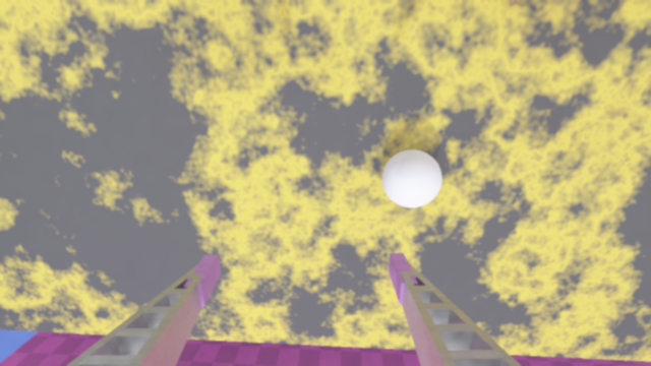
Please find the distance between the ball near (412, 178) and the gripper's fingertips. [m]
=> The fingertips are 0.146 m from the ball near (412, 178).
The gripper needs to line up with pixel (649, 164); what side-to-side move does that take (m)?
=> For pixel (649, 164): 0.347 m right.
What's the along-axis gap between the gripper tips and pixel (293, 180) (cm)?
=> Something like 17.6 cm.
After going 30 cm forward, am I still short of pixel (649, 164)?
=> nope
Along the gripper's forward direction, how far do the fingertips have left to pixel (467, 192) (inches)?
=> 6.4 in more.
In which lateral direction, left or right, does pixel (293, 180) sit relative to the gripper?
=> left
